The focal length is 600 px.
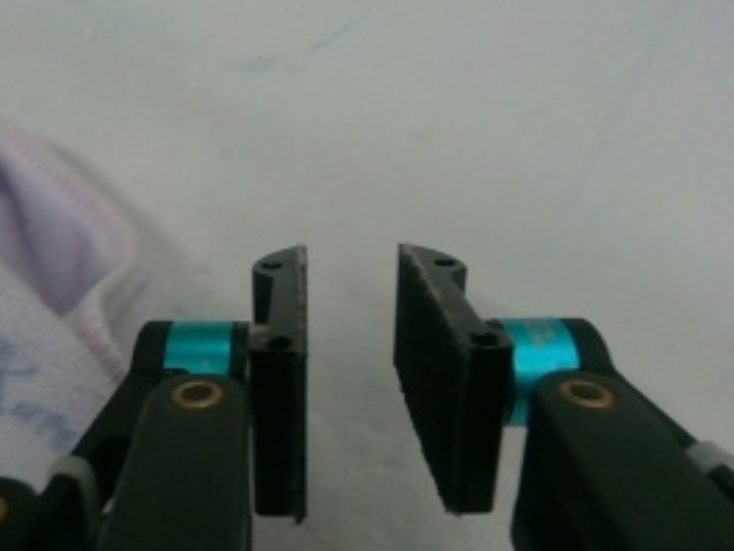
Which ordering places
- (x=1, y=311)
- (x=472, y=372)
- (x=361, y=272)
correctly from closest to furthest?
(x=472, y=372) → (x=1, y=311) → (x=361, y=272)

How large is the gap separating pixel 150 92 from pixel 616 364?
132 millimetres

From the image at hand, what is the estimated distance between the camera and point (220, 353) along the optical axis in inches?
3.08

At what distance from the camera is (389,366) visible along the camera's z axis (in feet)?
0.429

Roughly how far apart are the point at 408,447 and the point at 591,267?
56 millimetres

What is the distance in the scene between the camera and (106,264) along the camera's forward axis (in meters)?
0.125

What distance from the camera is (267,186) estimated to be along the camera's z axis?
0.147m

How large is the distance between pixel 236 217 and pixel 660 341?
97 millimetres

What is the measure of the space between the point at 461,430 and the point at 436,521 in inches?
2.06

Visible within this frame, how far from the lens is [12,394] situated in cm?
9.6

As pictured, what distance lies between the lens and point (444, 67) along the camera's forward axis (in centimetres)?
15.9

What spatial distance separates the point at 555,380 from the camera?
0.240ft

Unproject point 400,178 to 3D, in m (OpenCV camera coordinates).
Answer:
(0.007, -0.023, 0.147)

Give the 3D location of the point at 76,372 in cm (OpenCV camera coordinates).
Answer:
(-5.2, 1.7, 10.2)

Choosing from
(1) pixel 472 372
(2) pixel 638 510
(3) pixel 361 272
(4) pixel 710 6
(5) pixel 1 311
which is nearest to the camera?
(2) pixel 638 510

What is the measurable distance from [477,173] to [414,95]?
2.7cm

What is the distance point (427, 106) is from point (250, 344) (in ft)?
0.321

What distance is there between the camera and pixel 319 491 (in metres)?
0.122

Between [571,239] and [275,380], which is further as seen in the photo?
[571,239]

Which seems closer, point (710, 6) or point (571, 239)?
point (571, 239)

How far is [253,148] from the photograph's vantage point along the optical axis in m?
0.151

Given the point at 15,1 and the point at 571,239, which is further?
the point at 15,1

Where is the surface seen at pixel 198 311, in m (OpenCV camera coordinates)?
(-0.039, 0.008, 0.136)
